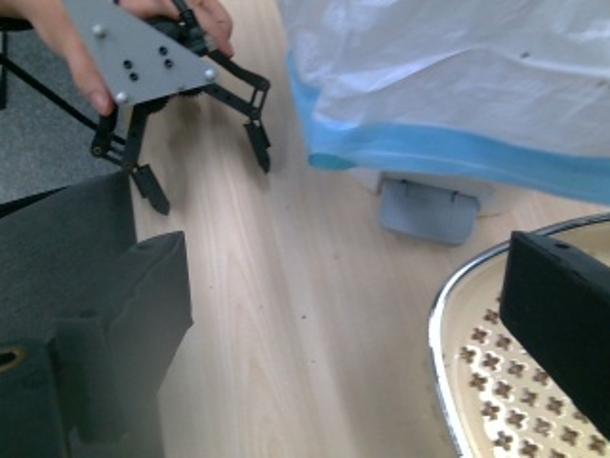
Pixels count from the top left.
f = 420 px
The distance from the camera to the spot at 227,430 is 11.2 in.
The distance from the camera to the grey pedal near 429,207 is 11.7 in.
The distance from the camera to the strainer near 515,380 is 7.4 in.
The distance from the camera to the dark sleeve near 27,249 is 15.7 in.
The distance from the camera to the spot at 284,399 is 11.3 in.
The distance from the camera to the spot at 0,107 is 47.4 in.
